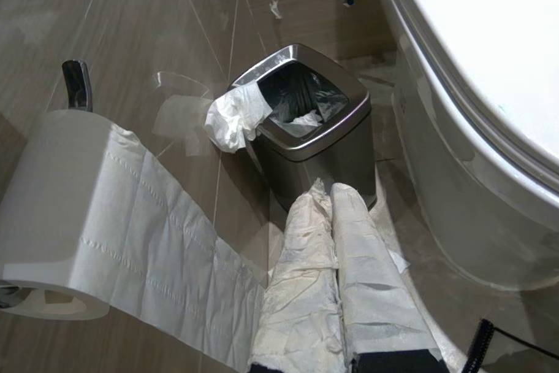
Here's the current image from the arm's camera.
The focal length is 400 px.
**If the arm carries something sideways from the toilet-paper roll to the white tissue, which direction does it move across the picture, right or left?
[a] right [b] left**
[a] right

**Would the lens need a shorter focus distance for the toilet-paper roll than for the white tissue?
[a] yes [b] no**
[a] yes

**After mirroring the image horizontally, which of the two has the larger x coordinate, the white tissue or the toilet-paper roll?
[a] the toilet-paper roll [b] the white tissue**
[a] the toilet-paper roll

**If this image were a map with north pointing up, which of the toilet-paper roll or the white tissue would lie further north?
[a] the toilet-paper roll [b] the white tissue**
[b] the white tissue

